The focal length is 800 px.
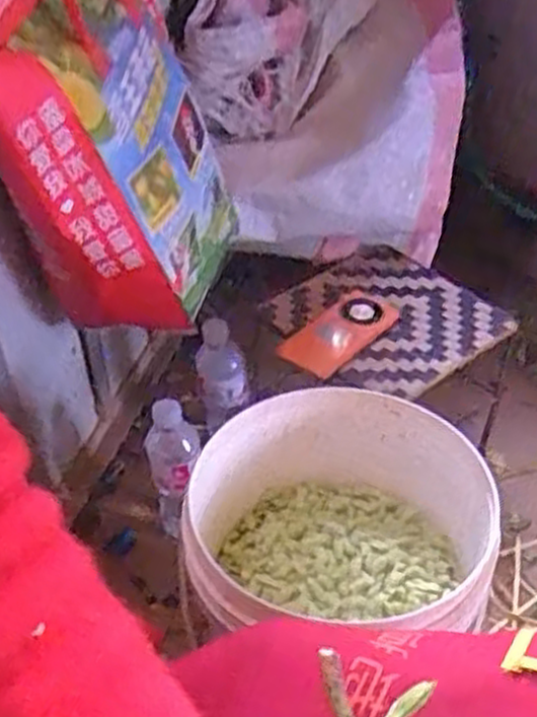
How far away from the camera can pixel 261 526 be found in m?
0.784

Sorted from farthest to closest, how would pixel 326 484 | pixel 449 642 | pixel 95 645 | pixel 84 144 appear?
pixel 326 484
pixel 84 144
pixel 449 642
pixel 95 645

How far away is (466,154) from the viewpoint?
1433mm

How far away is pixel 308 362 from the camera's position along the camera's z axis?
37.75 inches

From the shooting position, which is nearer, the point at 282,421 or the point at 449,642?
the point at 449,642

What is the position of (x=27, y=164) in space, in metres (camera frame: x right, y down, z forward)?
(-0.189, -0.145, 0.705)

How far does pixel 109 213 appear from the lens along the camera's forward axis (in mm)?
748

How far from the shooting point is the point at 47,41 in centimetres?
70.4

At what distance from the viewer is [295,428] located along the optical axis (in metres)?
0.782

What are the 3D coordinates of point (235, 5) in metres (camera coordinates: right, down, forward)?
(-0.033, -0.396, 1.057)

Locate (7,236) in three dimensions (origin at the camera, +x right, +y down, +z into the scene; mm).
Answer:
(-228, -98, 768)

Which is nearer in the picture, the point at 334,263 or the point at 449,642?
the point at 449,642

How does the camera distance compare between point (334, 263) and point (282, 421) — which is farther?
point (334, 263)

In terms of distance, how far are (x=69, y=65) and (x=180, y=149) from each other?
0.147 m

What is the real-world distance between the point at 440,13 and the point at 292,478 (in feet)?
2.020

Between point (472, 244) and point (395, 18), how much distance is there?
520 mm

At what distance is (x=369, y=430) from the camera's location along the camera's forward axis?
783 mm

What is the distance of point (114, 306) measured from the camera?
821 mm

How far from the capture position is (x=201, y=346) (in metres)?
1.055

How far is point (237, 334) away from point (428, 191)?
0.999ft

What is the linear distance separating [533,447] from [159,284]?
615 mm

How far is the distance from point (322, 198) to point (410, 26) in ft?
0.854

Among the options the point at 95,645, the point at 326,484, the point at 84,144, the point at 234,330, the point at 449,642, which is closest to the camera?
the point at 95,645
